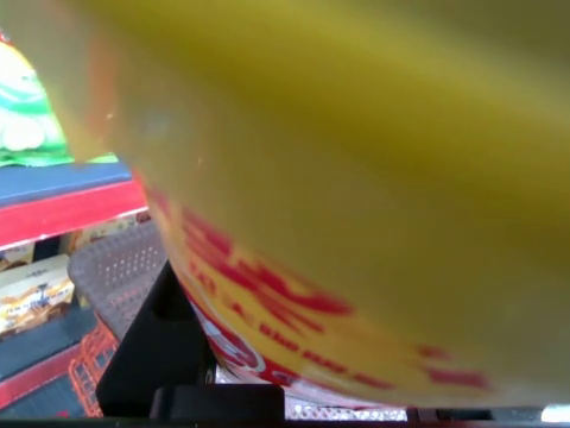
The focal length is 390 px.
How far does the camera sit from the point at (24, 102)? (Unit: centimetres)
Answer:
34.0 cm
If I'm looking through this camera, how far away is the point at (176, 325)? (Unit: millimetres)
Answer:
80 mm
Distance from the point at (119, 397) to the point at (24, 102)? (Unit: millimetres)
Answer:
364 mm
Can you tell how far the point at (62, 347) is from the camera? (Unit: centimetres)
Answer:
65.7 cm
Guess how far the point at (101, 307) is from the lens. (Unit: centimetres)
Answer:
38.2 cm
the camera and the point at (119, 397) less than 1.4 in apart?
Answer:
No
